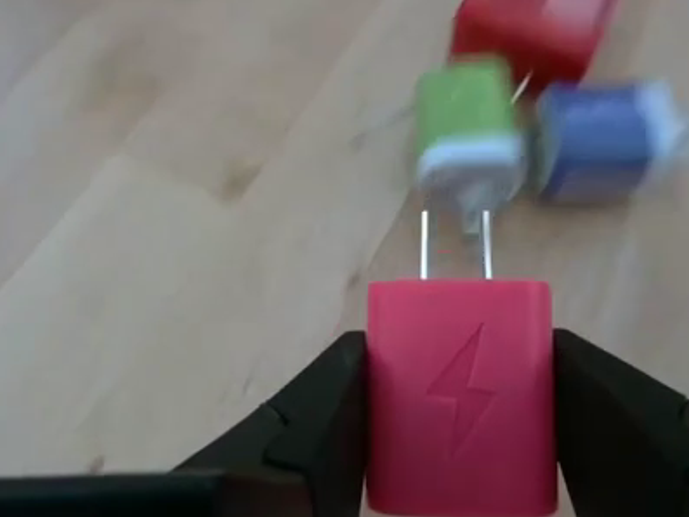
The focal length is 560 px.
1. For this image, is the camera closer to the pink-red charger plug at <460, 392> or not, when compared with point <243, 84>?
Yep
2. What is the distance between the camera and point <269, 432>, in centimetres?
It's about 6.8 centimetres away.
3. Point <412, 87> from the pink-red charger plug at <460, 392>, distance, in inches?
That's roughly 5.3 inches.
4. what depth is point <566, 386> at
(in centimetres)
Point <566, 386> sits about 8.6 centimetres away.
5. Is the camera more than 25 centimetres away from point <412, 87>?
Nope
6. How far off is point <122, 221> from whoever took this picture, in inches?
7.2 inches from the camera.
